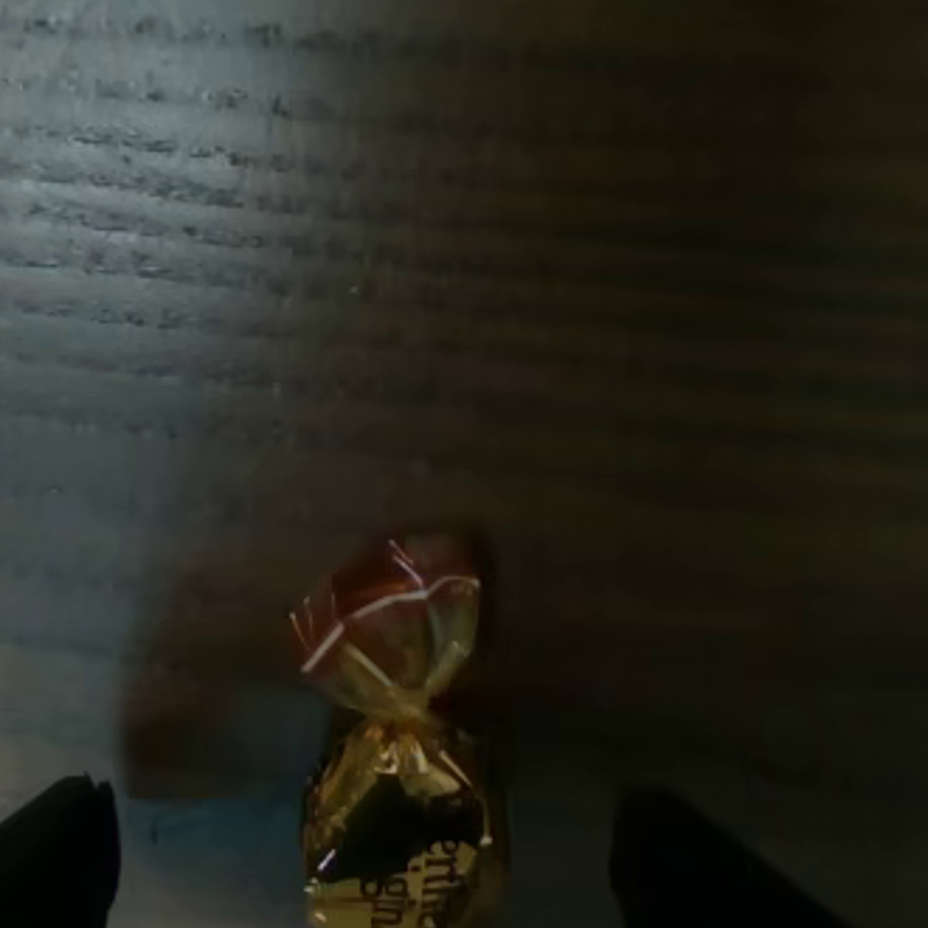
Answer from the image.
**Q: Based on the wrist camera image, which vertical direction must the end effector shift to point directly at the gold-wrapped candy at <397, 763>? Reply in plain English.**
Move the hand up.

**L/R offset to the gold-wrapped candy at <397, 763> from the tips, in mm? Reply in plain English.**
Something like 2 millimeters right.

